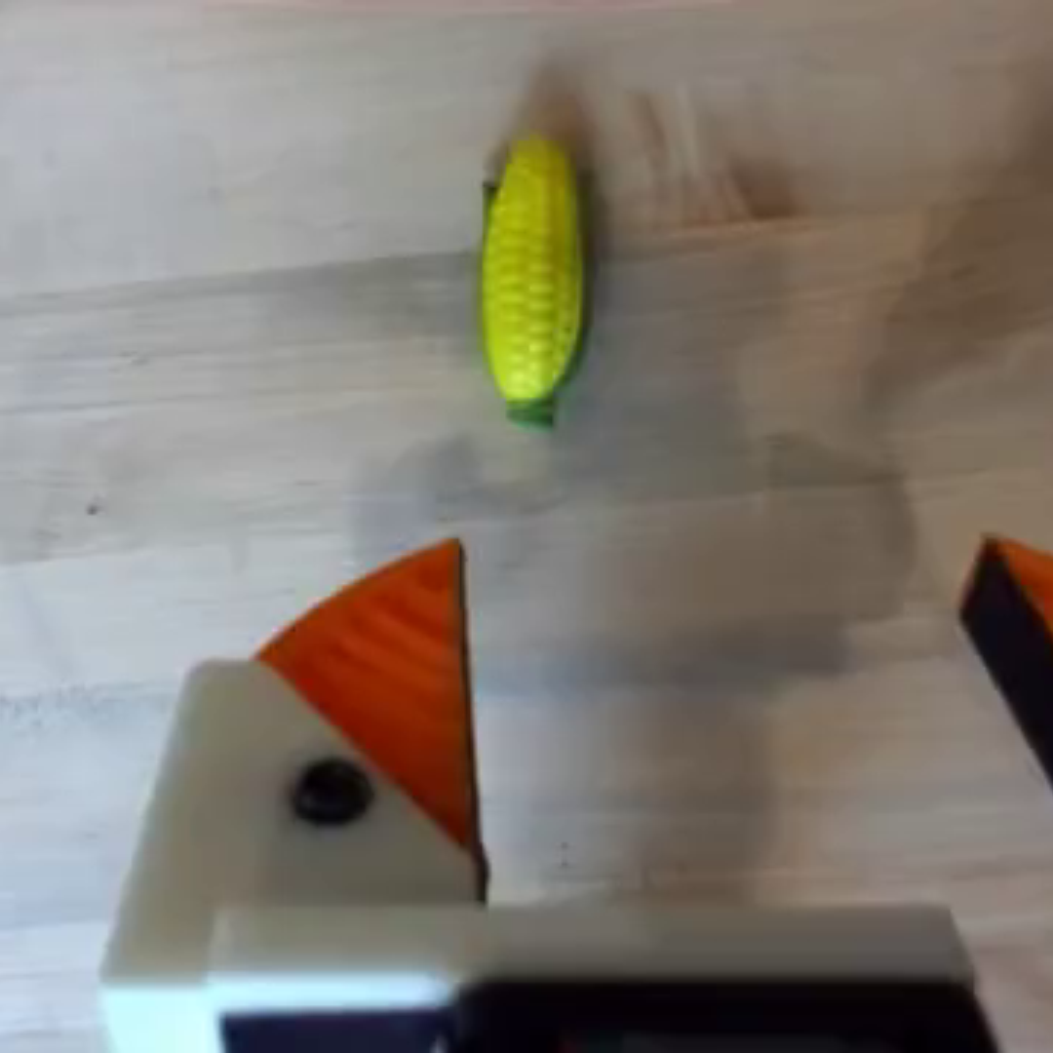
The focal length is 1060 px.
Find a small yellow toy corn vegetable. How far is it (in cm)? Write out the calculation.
Position in the image: (530, 235)
Edges: (533, 138), (533, 425)
Span in pixels = 425 - 138 = 287 px
True span ≈ 8.9 cm
Distance from the camera = focal length * true span / span in pixels = 1060 * 8.9 / 287 = 32.9 cm
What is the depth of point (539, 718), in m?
0.379
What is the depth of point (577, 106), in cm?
35.0
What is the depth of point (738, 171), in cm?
35.2
